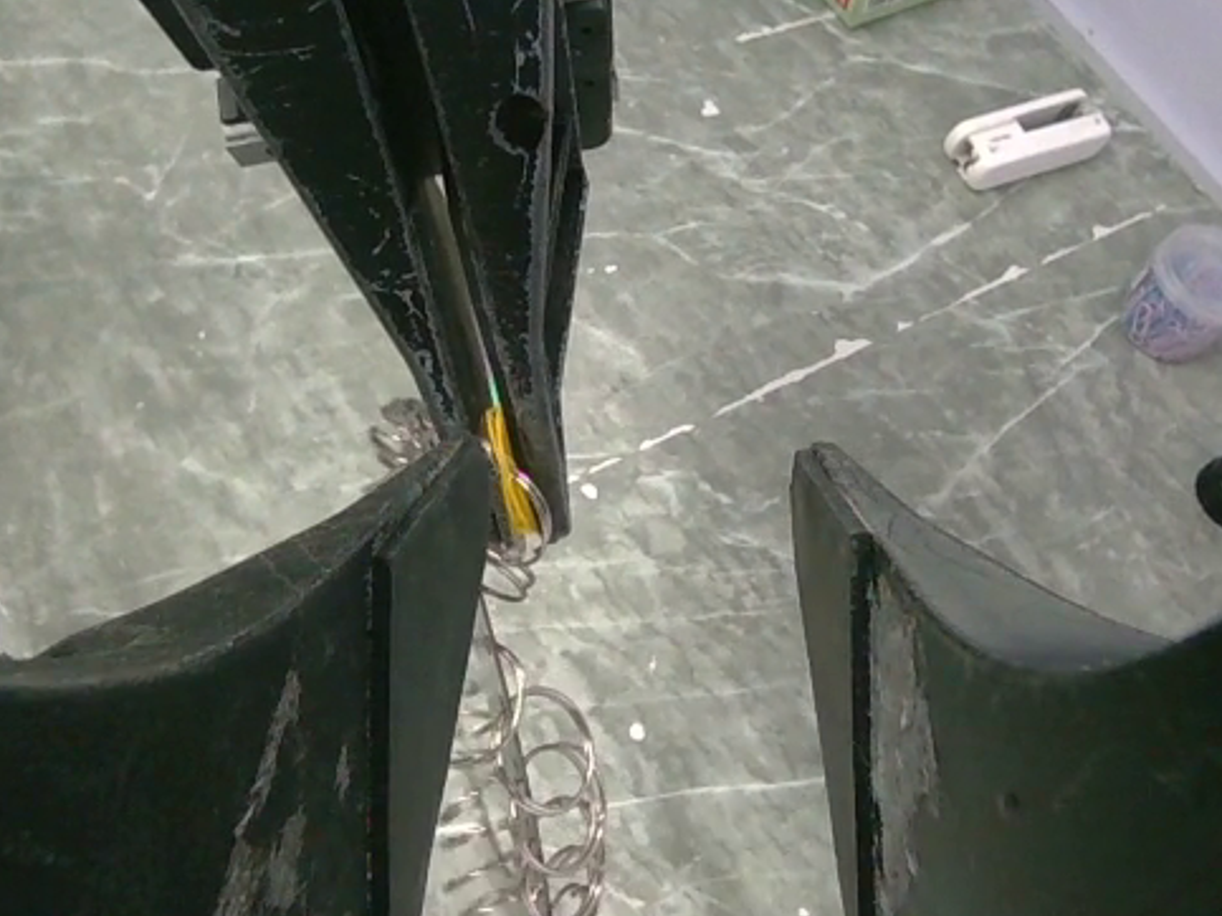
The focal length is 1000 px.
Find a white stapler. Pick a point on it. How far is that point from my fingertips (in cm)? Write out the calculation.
Where the fingertips would meet: at (658, 447), depth ~ 14.9 cm
White stapler: at (1051, 132), depth ~ 60.7 cm
Ahead = object depth - fingertip depth = 60.7 - 14.9 = 45.8 cm
Right of the fingertips ~ 23.1 cm
Down from the fingertips ~ -14.0 cm
Straight-line distance = sqrt(ahead**2 + right**2 + down**2) = sqrt(45.8**2 + 23.1**2 + (-14.0)**2) = 53.2 cm
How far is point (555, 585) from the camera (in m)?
0.457
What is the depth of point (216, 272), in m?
0.512
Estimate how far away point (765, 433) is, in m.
0.510
